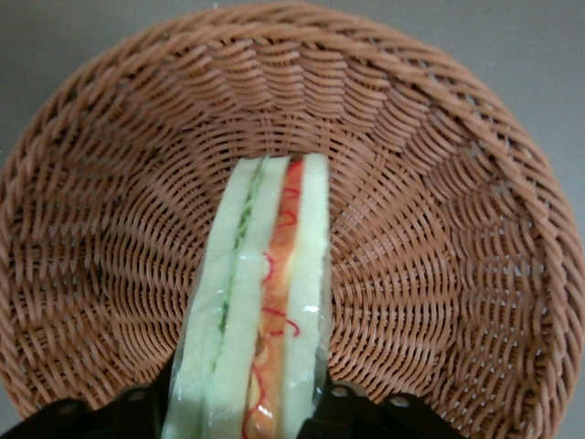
basket (x, y):
439,239
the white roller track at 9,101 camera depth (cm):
no white roller track in view
the sandwich depth value (cm):
12
